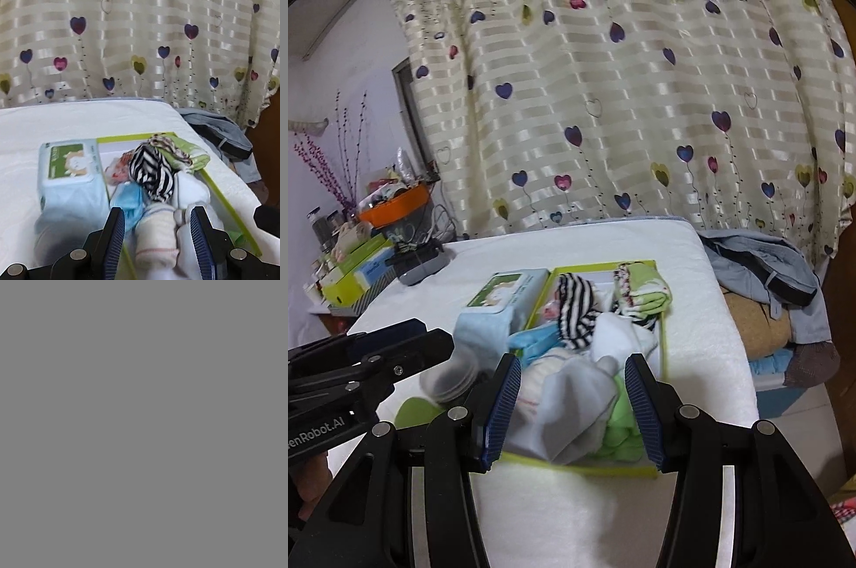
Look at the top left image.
To fit around the rolled cream sock at (156, 241), the fingers should spread 4.4 cm.
The distance between the lens and the rolled cream sock at (156, 241) is 21.3 cm.
The green-rimmed box at (230, 217) and the folded green cloth at (184, 152) differ in depth, and the closer of them is the green-rimmed box.
